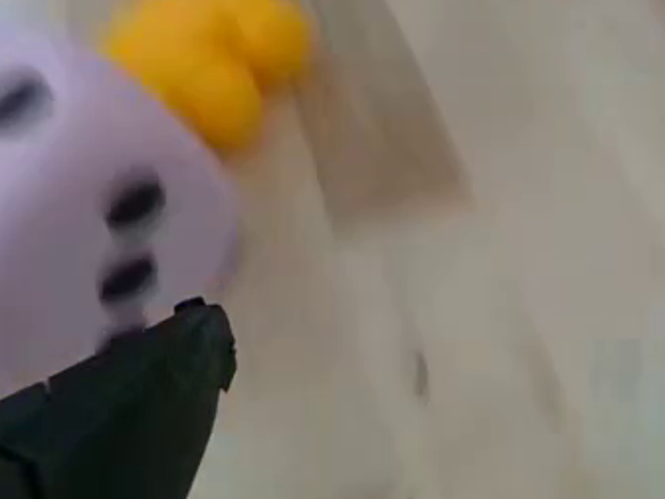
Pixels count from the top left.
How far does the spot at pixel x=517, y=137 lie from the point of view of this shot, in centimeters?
20.9 cm.
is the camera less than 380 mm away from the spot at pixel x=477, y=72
Yes.
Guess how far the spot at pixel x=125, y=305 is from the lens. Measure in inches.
6.9 in.
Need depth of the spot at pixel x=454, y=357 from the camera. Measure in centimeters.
18.2 cm.
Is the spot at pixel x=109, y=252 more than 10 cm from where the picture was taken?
Yes.
